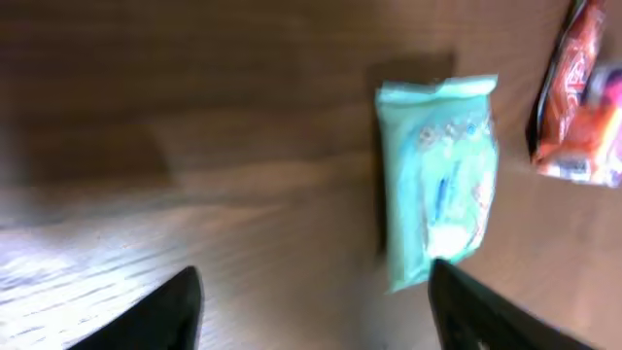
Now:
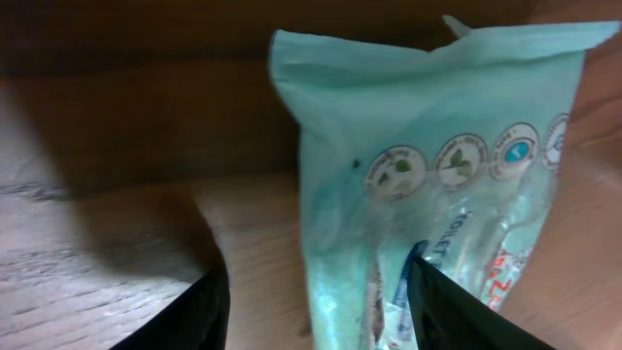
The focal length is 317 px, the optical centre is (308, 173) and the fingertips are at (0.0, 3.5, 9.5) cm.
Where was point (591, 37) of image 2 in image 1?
[487, 87]
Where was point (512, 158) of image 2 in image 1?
[470, 132]
